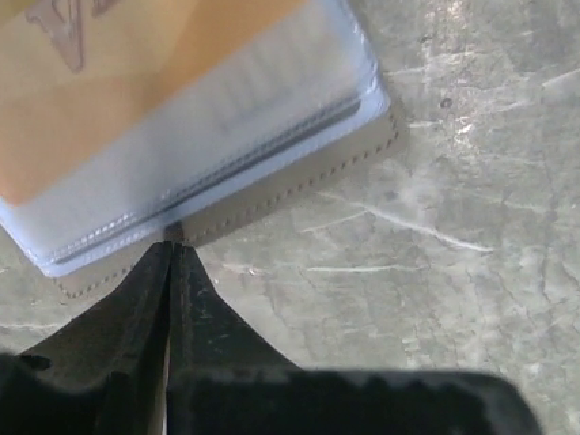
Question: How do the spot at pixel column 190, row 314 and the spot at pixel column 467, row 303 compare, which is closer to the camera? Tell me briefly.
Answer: Going with the spot at pixel column 190, row 314.

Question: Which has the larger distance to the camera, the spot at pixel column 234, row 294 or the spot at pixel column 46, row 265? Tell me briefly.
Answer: Probably the spot at pixel column 234, row 294.

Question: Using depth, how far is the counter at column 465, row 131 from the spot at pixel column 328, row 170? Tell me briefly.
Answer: Around 0.03 m, point to point.

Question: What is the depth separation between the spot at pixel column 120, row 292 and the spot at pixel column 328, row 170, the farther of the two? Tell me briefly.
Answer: Approximately 0.05 m.

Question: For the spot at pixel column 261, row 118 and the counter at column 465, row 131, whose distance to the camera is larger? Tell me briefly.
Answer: The farther one is the counter at column 465, row 131.

